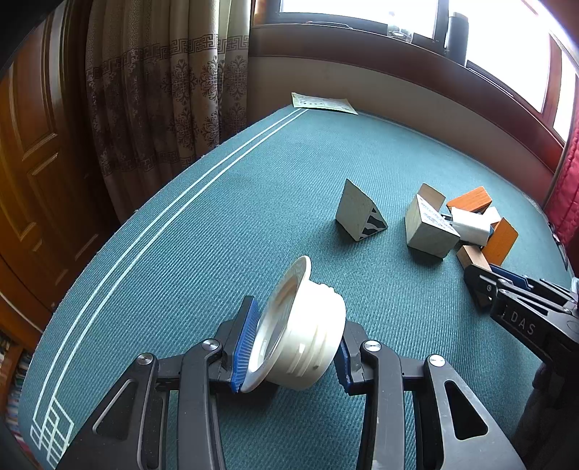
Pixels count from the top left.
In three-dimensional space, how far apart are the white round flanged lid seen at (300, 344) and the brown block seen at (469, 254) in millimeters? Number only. 185
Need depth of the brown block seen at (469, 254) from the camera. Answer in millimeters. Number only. 156
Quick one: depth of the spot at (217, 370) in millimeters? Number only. 67
